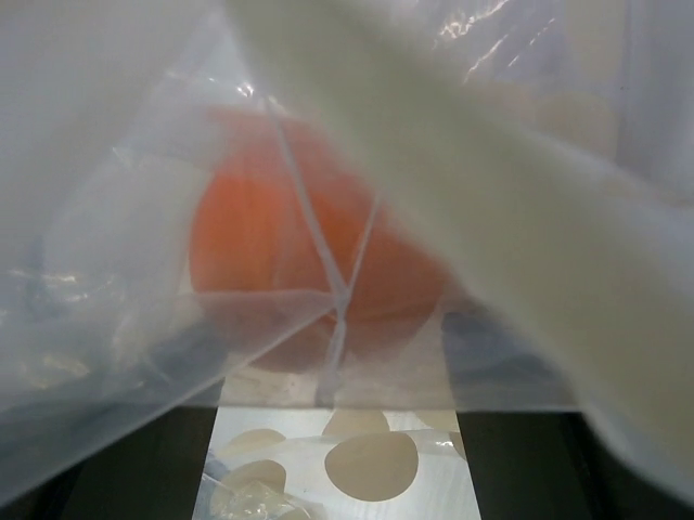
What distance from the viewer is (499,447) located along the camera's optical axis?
0.10 meters

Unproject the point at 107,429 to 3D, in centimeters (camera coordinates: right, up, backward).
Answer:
(-4.1, -2.9, -7.3)

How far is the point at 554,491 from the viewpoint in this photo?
7.4 centimetres

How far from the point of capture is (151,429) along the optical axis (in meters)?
0.09

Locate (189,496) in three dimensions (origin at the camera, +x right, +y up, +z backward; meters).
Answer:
(-0.042, -0.061, -0.111)

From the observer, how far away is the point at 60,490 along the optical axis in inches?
2.43

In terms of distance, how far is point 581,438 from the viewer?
0.07 metres

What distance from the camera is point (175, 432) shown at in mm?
101

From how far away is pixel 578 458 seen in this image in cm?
6.7

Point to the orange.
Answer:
(315,271)

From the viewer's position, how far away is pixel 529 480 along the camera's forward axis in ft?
0.28
